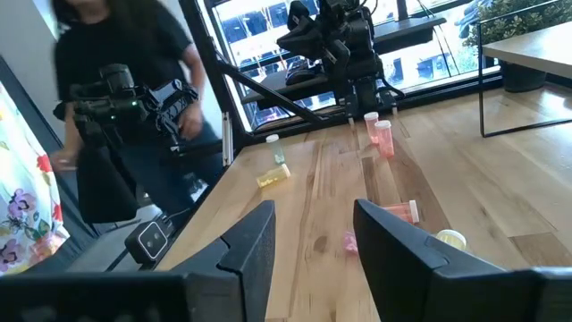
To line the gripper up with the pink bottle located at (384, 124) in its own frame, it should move 0.15 metres to the right and 0.06 metres down.
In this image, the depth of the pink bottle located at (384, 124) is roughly 0.50 metres.
